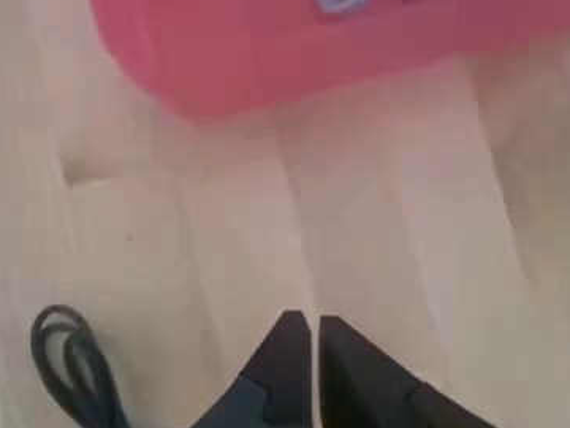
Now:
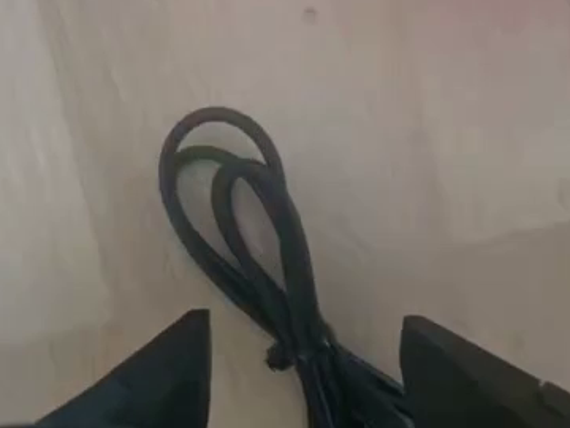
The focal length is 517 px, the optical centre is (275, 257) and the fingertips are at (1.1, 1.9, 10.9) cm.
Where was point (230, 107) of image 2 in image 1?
[67, 303]
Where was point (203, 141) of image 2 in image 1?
[58, 320]
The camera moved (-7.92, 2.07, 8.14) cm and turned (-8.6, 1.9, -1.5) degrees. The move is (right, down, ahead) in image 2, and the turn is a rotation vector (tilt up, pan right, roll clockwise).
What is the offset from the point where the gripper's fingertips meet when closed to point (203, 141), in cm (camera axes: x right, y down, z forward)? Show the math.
Match in image 1: (58, 320)
Lens distortion: small
With the camera's turn undone = (58, 320) rotated by (8.6, -1.9, 1.5) degrees = (38, 236)
Shift in x = 38 - 203 = -165 px
Pixels from centre = 38 - 275 = -237 px
Depth = (focal length × move right - pixels from centre × move ahead) / shift = (517 × (-7.92) - (-237) × 8.14) / (-165) = (-4094.64 - (-1929.18)) / (-165) = -2165.46 / (-165) = 13.1 cm
Right of the camera = (x - centre x) × depth / focal length = (203 - 275) × 13.1 / 517 = -1.8 cm
Down from the camera = (y - centre y) × depth / focal length = (141 - 257) × 13.1 / 517 = -2.9 cm
Offset = (right, down, depth) - fingertips = (-1.8, -2.9, 13.1) - (1.1, 1.9, 10.9) = (-2.9, -4.8, 2.2) cm
Between the fingers? no
